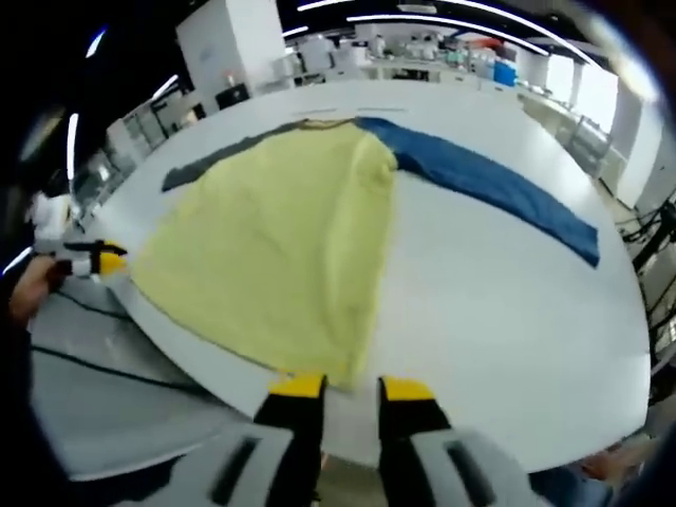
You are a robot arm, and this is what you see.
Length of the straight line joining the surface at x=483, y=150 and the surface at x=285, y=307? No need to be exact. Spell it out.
thirty-six centimetres
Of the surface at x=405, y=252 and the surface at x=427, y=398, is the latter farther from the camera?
no
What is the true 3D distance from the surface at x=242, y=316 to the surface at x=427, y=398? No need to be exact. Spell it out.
fifteen centimetres
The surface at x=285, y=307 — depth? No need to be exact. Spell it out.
sixteen centimetres
